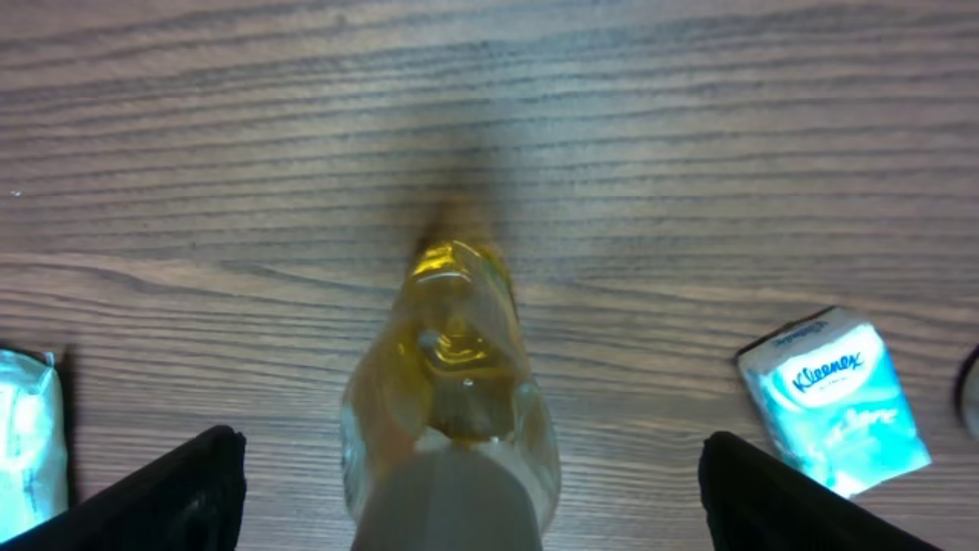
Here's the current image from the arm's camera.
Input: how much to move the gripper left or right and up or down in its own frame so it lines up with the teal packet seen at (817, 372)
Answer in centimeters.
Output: Right by 13.8cm, then down by 5.1cm.
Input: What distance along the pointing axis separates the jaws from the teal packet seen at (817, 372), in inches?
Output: About 3.8in.
